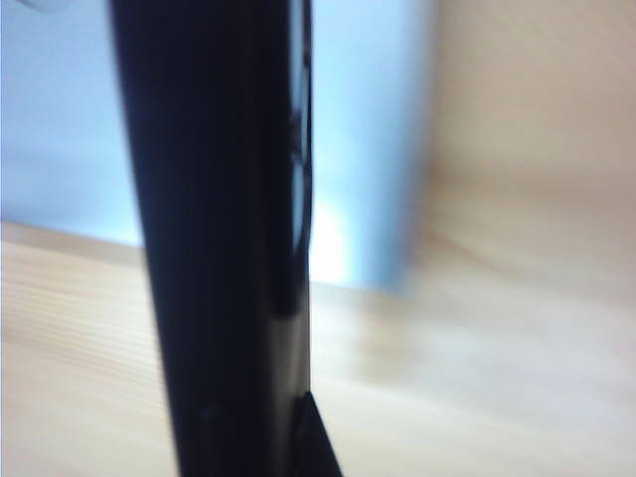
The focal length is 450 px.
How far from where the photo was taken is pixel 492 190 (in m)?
0.168

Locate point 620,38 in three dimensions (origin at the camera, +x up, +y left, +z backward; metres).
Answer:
(0.065, -0.097, -0.147)

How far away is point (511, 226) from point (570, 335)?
0.158 feet

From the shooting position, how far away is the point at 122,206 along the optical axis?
0.189m

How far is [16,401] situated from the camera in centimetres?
26.3

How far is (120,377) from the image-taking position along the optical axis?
236 mm

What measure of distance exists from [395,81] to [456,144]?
0.033m

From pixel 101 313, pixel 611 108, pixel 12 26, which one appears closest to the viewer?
pixel 611 108

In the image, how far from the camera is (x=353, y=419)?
205mm

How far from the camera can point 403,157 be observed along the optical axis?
163 mm

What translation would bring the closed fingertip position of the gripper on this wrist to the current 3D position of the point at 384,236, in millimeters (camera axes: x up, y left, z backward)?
(38, -33, -83)

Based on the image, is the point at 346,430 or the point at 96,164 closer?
the point at 96,164

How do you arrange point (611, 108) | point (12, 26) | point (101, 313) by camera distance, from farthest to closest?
point (101, 313), point (12, 26), point (611, 108)

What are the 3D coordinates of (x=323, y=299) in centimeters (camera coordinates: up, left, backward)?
(-2.7, 0.0, -19.6)

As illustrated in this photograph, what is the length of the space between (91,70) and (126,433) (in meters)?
0.184

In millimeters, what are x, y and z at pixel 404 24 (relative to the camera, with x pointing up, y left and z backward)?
(70, -27, -149)

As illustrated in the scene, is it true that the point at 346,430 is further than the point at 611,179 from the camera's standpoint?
Yes

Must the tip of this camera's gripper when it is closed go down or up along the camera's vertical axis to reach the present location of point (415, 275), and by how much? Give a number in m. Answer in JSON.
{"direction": "up", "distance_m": 0.021}

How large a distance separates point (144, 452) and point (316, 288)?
0.458 ft

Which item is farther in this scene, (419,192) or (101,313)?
(101,313)

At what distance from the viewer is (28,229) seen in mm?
228

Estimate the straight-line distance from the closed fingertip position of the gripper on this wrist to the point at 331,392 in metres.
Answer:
0.115

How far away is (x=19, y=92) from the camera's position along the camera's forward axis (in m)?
0.183

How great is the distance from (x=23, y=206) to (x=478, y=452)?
0.737 feet

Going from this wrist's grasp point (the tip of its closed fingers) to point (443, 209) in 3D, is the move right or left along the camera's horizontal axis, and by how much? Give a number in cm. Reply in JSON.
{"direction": "right", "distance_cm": 5.5}

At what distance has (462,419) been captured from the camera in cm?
19.1
